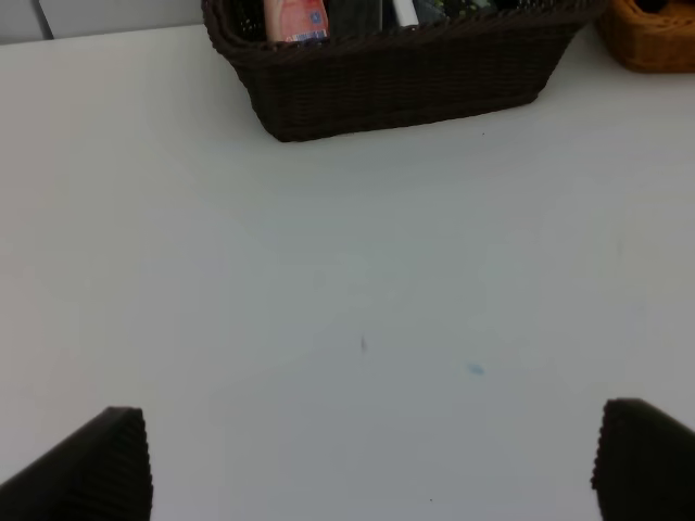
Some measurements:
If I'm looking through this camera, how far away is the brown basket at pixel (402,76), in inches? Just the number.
18.2
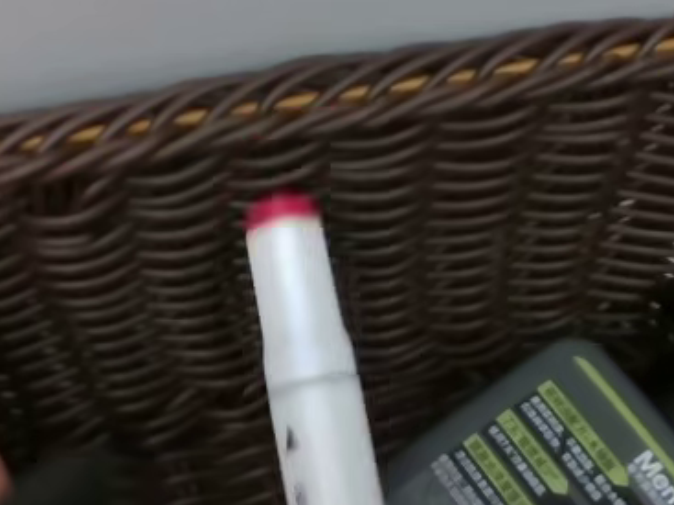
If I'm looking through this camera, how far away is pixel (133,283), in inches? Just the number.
11.2
